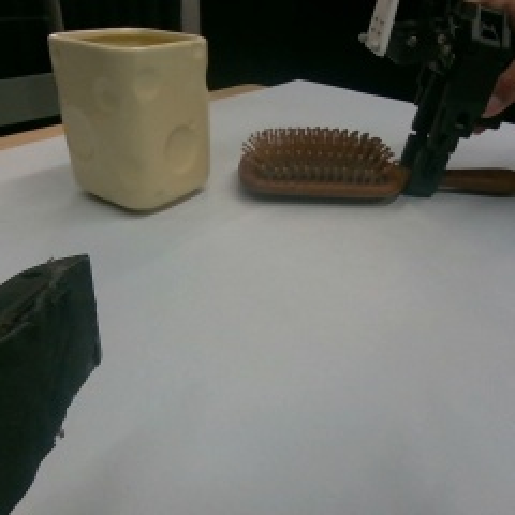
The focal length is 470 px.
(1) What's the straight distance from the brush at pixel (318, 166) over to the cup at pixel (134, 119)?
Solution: 0.140 m.
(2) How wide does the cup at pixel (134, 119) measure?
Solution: 0.099 m.
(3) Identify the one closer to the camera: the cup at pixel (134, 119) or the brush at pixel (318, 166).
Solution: The cup.
